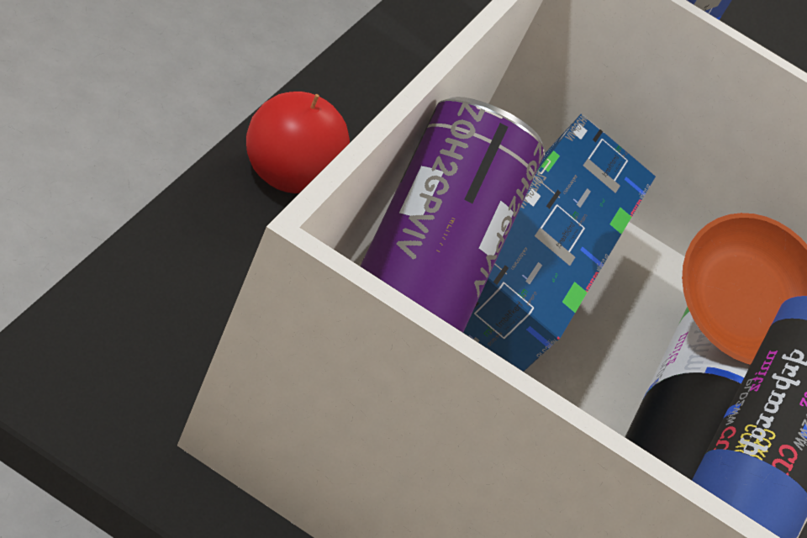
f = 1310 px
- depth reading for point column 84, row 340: 71.7 cm
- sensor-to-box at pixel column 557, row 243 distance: 79.3 cm
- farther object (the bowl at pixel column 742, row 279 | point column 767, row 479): The bowl at pixel column 742, row 279
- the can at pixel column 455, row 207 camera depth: 68.9 cm
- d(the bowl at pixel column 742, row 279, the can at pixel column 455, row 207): 20.6 cm
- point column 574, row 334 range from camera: 85.9 cm
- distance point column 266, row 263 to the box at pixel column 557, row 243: 25.6 cm
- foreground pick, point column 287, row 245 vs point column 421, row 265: Point column 287, row 245
